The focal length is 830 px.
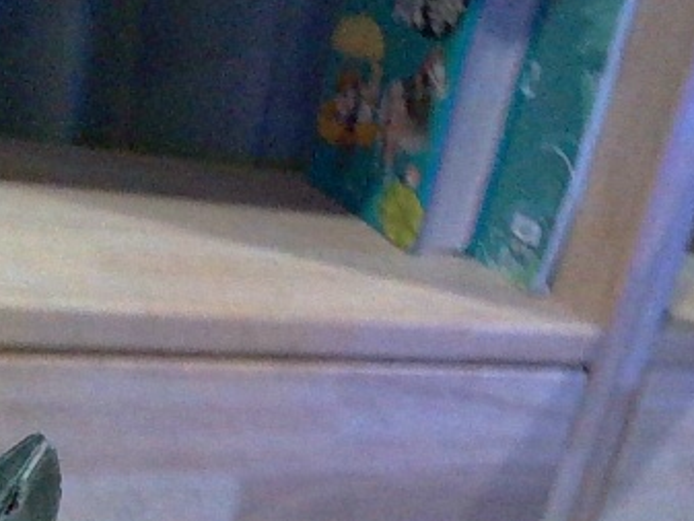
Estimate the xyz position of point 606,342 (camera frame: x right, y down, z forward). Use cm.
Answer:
(12.0, 3.9, 38.5)

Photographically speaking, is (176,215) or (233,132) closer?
(176,215)

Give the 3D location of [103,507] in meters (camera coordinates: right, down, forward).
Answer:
(-0.095, 0.097, 0.312)

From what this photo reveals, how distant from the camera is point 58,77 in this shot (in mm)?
581

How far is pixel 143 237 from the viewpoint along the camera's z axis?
1.253ft

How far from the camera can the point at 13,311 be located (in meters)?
0.278

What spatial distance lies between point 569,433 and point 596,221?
4.04 inches

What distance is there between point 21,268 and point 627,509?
0.323m

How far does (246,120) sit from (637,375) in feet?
1.142

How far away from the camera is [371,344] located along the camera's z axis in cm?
33.8

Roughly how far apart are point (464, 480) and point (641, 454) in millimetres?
102

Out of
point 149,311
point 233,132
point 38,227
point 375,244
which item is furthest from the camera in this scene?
point 233,132

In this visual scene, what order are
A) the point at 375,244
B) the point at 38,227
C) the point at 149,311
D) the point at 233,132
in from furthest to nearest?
the point at 233,132, the point at 375,244, the point at 38,227, the point at 149,311

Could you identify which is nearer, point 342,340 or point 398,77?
point 342,340

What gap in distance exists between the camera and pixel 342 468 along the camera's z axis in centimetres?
35.1

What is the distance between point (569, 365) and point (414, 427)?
0.275 feet

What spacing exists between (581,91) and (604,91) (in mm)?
12

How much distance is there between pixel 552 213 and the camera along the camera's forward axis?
0.407m

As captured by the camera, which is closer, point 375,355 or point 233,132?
point 375,355

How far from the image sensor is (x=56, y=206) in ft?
1.330

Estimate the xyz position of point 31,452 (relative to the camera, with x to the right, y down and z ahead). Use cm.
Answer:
(-3.6, 2.2, 9.1)

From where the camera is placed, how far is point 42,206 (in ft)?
1.316

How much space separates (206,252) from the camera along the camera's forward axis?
0.379 m
